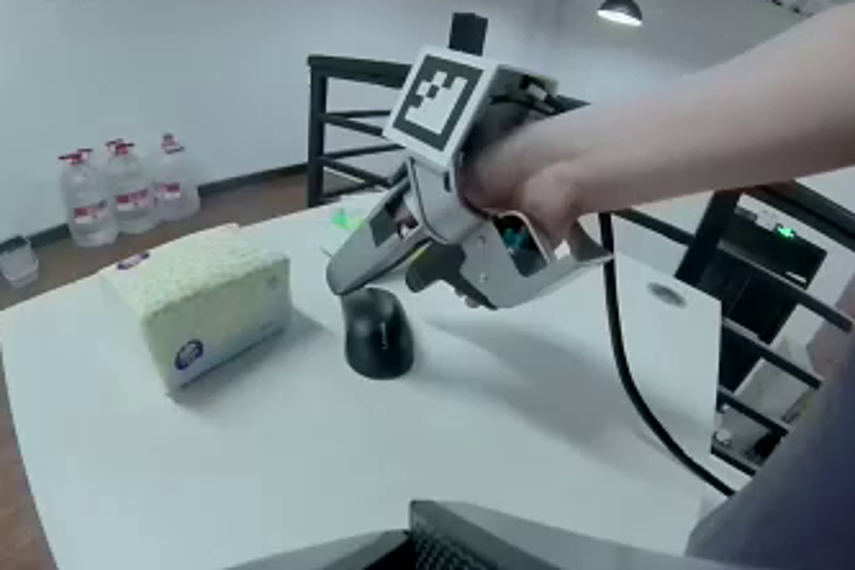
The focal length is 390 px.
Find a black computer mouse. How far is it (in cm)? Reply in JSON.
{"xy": [378, 335], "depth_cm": 32.3}
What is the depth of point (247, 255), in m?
0.302
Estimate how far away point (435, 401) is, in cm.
31.5
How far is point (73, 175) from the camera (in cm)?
168.8
